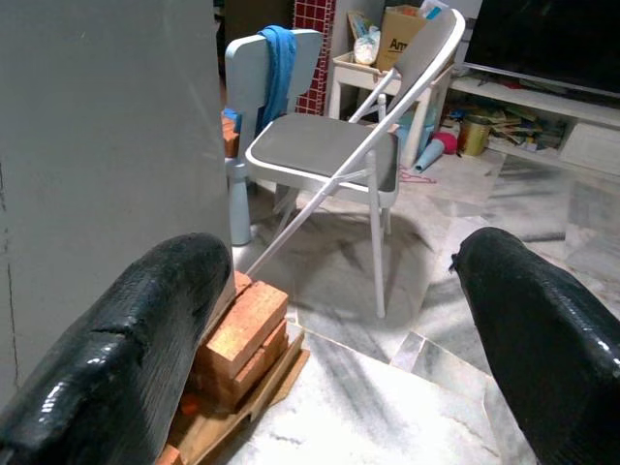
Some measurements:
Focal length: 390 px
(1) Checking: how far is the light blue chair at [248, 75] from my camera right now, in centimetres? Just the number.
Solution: 96.2
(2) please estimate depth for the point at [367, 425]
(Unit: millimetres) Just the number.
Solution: 836
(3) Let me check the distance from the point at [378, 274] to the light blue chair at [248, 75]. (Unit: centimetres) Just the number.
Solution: 59.1
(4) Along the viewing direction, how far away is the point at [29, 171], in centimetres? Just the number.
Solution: 33.2
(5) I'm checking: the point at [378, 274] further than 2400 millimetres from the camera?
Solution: no
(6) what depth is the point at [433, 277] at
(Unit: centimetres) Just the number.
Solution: 121.7
